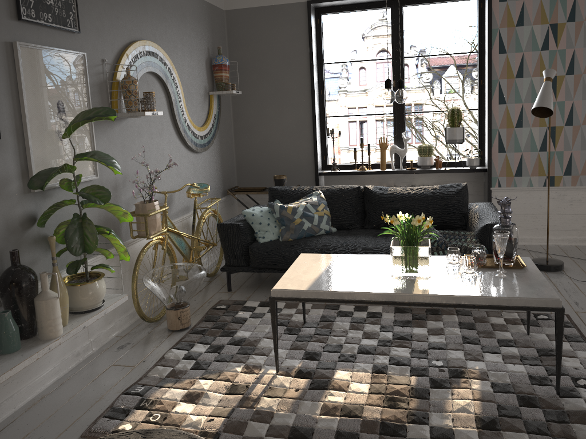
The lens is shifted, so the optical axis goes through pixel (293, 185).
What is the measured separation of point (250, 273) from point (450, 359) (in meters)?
2.23

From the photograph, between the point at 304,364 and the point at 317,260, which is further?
the point at 317,260

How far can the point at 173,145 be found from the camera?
4.38 metres

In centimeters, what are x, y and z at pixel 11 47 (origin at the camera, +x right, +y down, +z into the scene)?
(-148, -72, 266)

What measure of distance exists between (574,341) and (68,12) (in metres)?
3.62

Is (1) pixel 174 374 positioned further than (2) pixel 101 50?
No

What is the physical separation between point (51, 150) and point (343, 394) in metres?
2.09

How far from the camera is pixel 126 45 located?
370cm

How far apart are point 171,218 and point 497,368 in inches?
109

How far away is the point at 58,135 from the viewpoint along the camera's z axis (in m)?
2.96

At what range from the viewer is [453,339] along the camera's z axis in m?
3.12

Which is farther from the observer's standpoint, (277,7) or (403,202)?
(277,7)

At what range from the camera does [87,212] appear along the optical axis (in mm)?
3235

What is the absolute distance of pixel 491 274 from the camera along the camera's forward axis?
2799 mm

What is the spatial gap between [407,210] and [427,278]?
154 cm

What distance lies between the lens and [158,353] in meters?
3.17

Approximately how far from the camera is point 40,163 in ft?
9.23

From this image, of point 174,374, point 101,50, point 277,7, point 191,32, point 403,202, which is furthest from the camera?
point 277,7

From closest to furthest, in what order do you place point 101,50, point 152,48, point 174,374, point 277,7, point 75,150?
point 174,374 → point 75,150 → point 101,50 → point 152,48 → point 277,7

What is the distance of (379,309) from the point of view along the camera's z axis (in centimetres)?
363

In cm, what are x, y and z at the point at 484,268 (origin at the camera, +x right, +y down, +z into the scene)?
(110, 48, 290)

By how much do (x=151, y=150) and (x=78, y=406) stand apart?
6.54 ft

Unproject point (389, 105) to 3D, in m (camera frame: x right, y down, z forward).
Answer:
(6.78, -5.56, 35.40)
